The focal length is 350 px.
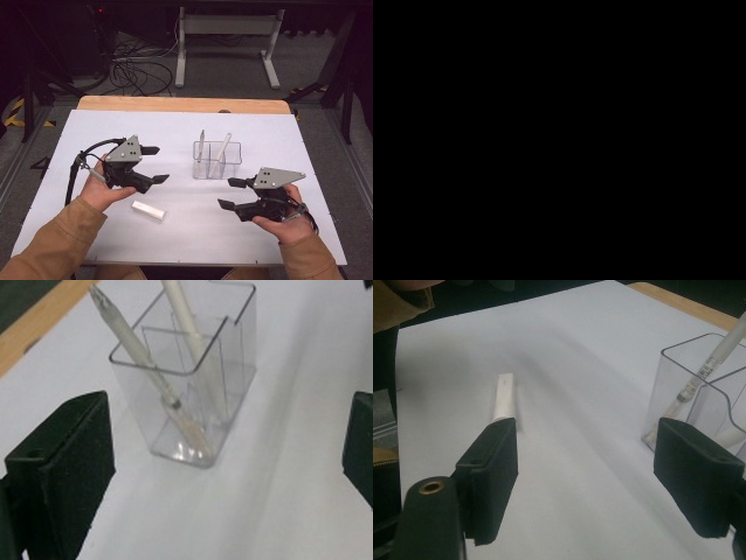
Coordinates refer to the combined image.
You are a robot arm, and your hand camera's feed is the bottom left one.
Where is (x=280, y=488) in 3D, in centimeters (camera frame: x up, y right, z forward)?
(-5.1, 7.1, 26.0)

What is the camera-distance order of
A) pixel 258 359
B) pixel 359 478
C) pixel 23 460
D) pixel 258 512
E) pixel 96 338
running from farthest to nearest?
pixel 96 338
pixel 258 359
pixel 258 512
pixel 359 478
pixel 23 460

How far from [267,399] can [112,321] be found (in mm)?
162

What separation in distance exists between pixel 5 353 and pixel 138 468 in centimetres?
30.2

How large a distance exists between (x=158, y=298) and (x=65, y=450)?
213mm

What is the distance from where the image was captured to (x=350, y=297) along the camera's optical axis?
1.303 ft

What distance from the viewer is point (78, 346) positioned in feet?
1.405

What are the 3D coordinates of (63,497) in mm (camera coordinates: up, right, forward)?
(-17, -26, 76)

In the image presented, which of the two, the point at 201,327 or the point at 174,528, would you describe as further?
the point at 201,327

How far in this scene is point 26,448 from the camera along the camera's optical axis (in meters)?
0.075

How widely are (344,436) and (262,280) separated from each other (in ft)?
0.857

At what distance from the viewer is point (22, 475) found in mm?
72

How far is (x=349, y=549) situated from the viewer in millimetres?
222

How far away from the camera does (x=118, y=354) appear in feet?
0.768

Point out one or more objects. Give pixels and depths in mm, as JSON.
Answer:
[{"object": "thin translucent pen", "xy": [141, 358], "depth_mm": 230}, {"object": "thicker white pen", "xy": [181, 310], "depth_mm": 266}]

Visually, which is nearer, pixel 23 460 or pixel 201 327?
pixel 23 460

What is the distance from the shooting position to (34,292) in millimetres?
2091

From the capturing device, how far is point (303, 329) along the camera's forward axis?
375 mm
